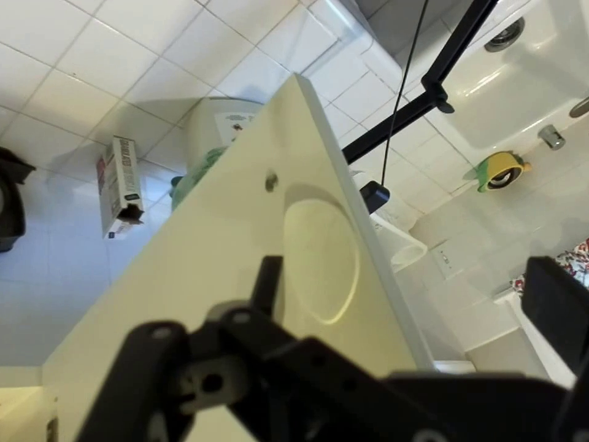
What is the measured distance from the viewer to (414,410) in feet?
0.243

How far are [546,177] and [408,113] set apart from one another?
2.517 ft

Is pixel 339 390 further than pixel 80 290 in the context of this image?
No

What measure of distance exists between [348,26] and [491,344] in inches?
37.51

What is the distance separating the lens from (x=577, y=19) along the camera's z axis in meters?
0.992

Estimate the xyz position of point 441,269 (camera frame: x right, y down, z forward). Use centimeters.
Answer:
(46.6, 15.5, 140.2)

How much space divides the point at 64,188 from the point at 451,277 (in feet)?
3.514

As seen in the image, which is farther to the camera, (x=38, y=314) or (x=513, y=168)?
(x=513, y=168)

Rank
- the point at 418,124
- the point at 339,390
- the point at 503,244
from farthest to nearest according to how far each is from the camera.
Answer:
1. the point at 503,244
2. the point at 418,124
3. the point at 339,390

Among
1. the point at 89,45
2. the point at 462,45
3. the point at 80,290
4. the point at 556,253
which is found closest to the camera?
the point at 462,45

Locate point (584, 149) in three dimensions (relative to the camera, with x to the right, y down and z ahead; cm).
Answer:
(80.6, -19.9, 120.8)

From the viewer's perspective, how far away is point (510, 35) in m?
1.028

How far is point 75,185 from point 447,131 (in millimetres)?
862

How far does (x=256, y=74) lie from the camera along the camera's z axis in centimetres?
81.7

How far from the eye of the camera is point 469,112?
3.632ft

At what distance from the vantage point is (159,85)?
782 millimetres

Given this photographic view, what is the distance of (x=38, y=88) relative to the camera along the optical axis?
2.398 ft

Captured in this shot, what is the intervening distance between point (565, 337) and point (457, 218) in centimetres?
134.7

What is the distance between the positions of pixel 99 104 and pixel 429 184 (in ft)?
2.975

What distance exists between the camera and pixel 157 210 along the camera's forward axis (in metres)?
1.043

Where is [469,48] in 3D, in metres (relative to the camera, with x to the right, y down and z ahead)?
(0.355, -0.349, 0.894)

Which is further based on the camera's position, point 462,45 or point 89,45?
point 89,45

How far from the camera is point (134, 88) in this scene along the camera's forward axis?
0.774 m
